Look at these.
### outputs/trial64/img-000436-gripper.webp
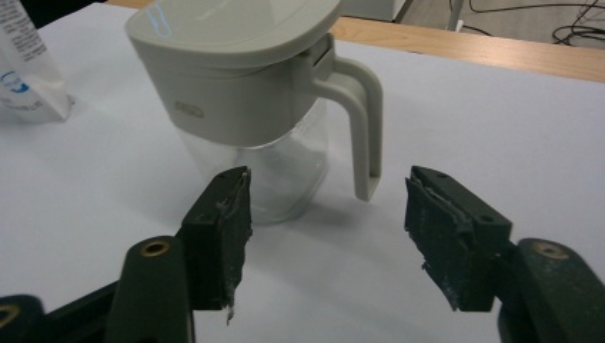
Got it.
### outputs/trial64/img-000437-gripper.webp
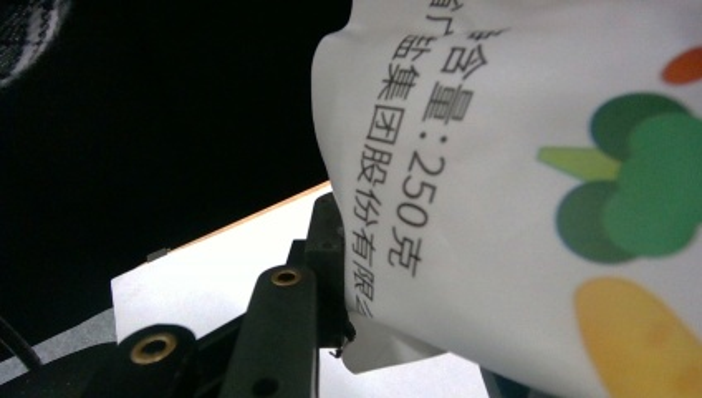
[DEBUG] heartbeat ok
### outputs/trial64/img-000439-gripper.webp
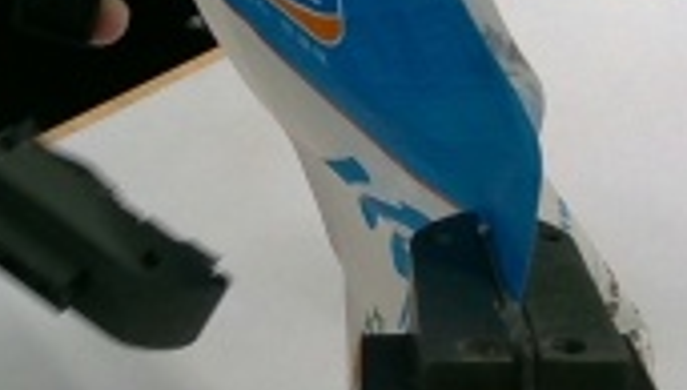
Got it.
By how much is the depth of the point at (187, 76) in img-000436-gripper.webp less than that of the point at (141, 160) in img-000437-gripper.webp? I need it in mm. 534
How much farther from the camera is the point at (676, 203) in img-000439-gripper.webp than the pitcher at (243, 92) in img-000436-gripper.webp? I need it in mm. 218
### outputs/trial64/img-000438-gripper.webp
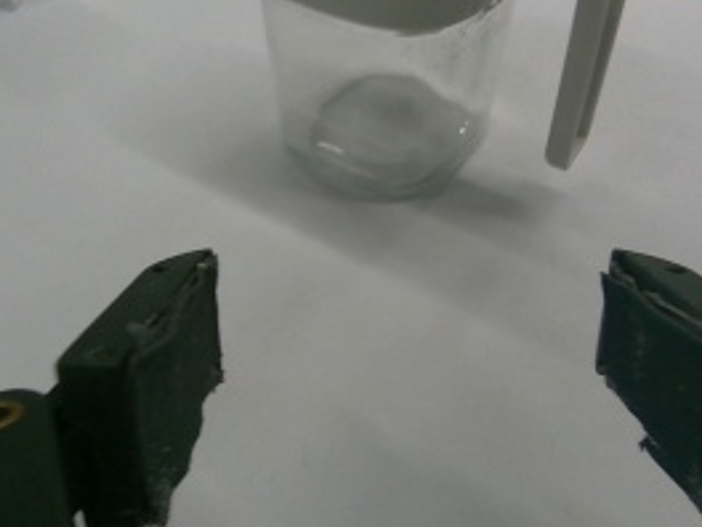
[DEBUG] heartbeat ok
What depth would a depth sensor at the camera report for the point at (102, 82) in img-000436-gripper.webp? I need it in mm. 323
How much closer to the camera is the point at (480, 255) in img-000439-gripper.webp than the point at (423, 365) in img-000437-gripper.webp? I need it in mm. 117
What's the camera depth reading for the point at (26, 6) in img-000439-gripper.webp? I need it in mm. 203
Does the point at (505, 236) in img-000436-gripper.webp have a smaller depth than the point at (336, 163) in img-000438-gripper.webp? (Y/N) Y.
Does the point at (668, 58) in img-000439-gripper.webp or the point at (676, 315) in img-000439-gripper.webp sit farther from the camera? point at (668, 58) in img-000439-gripper.webp
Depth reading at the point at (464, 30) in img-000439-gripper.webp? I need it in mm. 84
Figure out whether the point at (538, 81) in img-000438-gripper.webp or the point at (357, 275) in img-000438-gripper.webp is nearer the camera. point at (357, 275) in img-000438-gripper.webp
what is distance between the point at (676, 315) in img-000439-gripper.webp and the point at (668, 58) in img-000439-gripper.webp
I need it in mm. 167
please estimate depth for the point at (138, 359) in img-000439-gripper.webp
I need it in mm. 332
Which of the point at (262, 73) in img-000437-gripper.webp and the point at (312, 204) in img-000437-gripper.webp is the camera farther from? point at (262, 73) in img-000437-gripper.webp
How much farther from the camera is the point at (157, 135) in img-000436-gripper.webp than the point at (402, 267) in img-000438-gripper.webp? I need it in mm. 66
